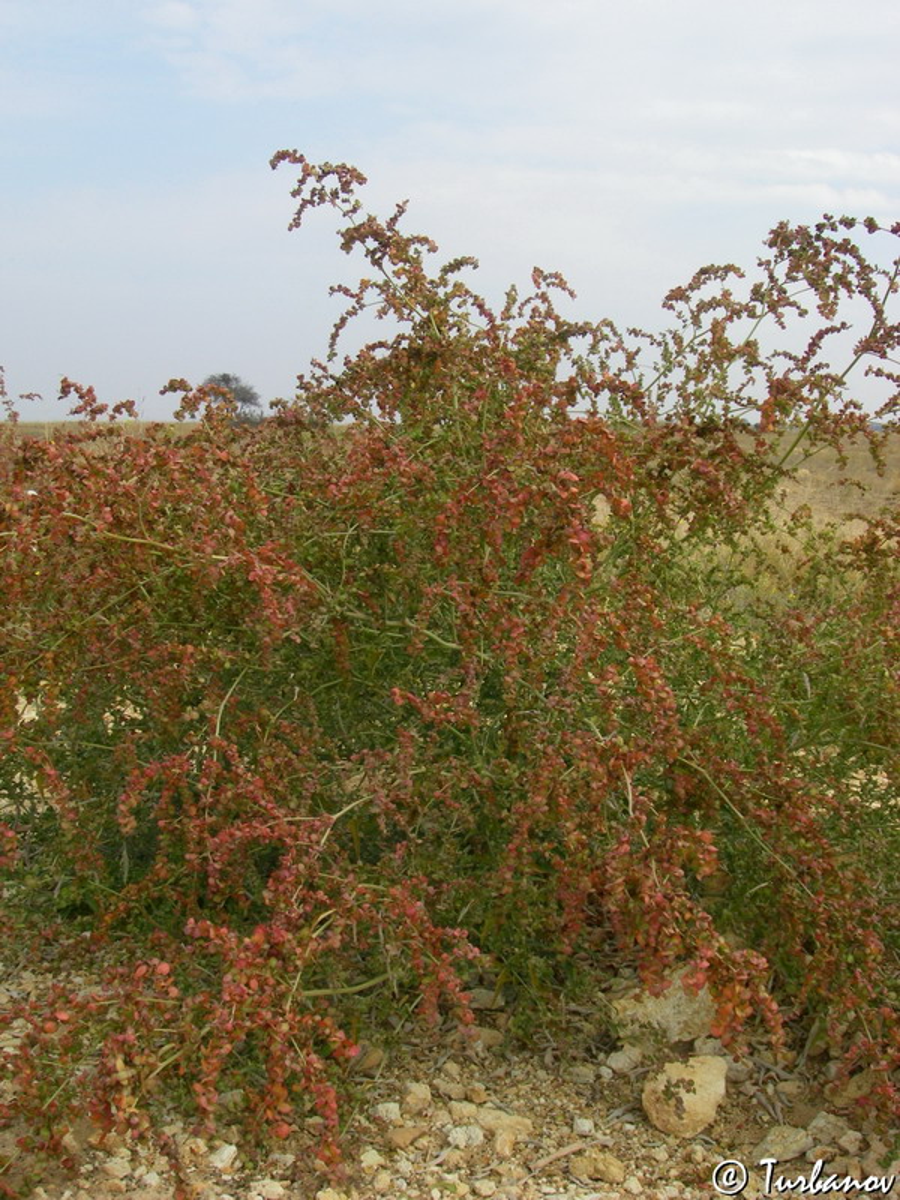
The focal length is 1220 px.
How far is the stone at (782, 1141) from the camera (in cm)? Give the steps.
Edge pixels: (759, 1142), (812, 1145)
Physical size ≈ 12.1 cm
Size in the image = sqrt((812 - 759)^2 + (1145 - 1142)^2) = 53 px
Depth = focal length * physical size / size in the image = 1220 * 12.1 / 53 = 278.5 cm
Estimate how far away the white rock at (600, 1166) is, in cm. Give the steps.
Edge pixels: (569, 1162), (625, 1170)
Physical size ≈ 12.5 cm
Size in the image = sqrt((625 - 569)^2 + (1170 - 1162)^2) = 57 px
Depth = focal length * physical size / size in the image = 1220 * 12.5 / 57 = 267.5 cm
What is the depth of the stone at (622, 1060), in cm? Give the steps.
Edge pixels: (605, 1061), (643, 1061)
Physical size ≈ 9.5 cm
Size in the image = 643 - 605 = 38 px
Depth = focal length * physical size / size in the image = 1220 * 9.5 / 38 = 305.0 cm
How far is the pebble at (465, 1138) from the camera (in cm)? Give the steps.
Edge pixels: (446, 1139), (484, 1135)
Physical size ≈ 8.5 cm
Size in the image = sqrt((484 - 446)^2 + (1139 - 1135)^2) = 38 px
Depth = focal length * physical size / size in the image = 1220 * 8.5 / 38 = 272.9 cm
